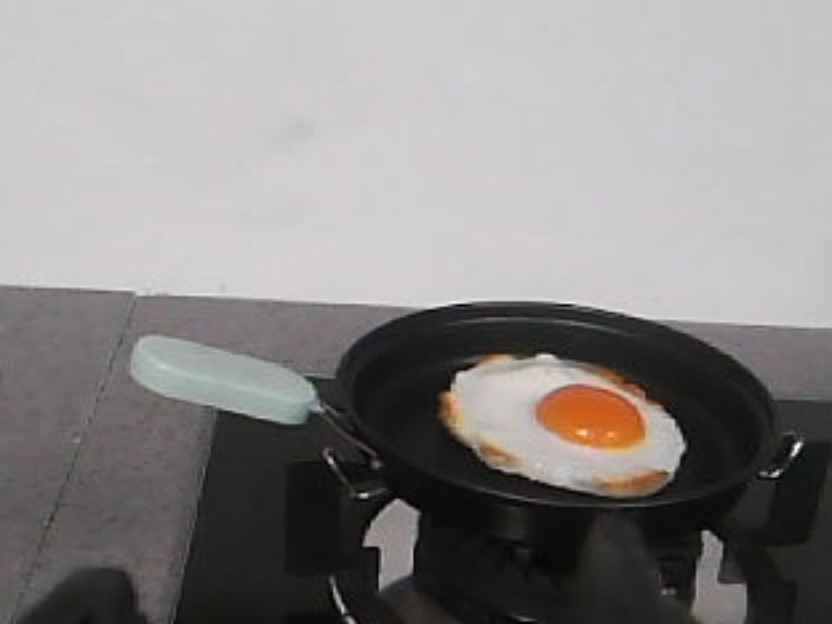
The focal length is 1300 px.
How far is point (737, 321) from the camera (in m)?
0.775
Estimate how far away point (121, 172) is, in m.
0.724
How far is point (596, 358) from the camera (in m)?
0.543
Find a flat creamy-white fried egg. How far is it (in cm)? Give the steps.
Position in the image: (566, 428)
Opposite edges: (444, 392), (682, 455)
Apparent span = √((682 − 444)² + (455 − 392)²) = 246 px
Physical span ≈ 9.4 cm
Depth = focal length × physical span / apparent span = 1300 × 9.4 / 246 = 49.7 cm
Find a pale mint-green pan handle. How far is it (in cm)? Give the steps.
Position in the image: (222, 380)
Opposite edges: (132, 358), (318, 403)
Apparent span = √((318 − 132)² + (403 − 358)²) = 191 px
Physical span ≈ 6.4 cm
Depth = focal length × physical span / apparent span = 1300 × 6.4 / 191 = 43.6 cm
